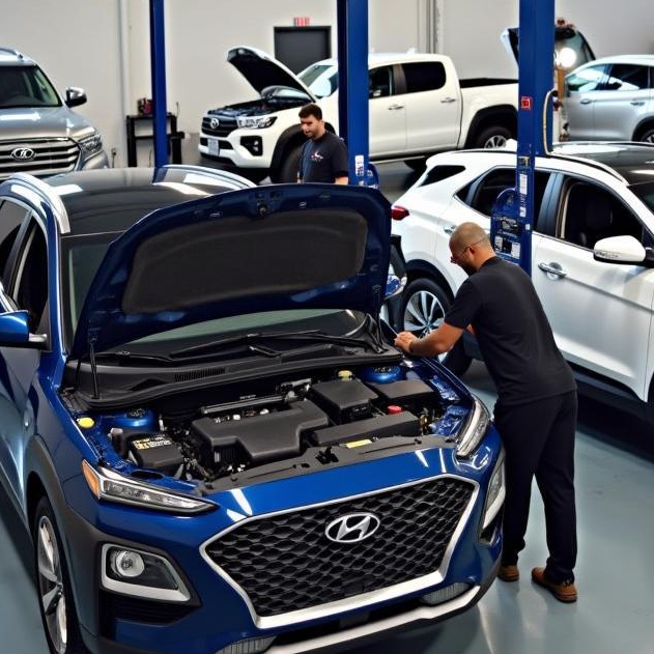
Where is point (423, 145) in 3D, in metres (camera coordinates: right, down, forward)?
(1.35, -2.54, 16.63)

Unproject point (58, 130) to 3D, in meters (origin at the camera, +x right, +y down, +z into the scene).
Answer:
(-2.83, -2.08, 12.67)

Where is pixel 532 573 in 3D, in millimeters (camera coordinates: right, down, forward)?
(901, 1079, 5307)

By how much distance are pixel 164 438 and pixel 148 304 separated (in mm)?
535

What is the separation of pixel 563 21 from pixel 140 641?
57.9 ft

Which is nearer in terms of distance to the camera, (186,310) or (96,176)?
(186,310)

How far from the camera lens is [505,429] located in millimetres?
4887

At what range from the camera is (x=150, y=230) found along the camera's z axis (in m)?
4.36

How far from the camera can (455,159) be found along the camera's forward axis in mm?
8344

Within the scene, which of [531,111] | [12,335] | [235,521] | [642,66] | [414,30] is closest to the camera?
[235,521]

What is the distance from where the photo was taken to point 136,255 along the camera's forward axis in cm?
441

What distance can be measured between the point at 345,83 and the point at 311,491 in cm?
488

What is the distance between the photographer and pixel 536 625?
4961mm

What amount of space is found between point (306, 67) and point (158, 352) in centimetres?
1486

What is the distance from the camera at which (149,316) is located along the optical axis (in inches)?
184

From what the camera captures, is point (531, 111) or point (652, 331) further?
point (531, 111)

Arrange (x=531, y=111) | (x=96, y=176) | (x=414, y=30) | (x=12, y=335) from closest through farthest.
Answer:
(x=12, y=335) → (x=96, y=176) → (x=531, y=111) → (x=414, y=30)

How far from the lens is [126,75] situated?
18.3m

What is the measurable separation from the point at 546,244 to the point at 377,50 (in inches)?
536

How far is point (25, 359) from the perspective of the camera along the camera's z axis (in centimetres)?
505

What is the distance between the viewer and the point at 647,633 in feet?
16.0

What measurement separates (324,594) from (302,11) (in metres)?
16.4

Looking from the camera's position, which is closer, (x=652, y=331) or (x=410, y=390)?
(x=410, y=390)
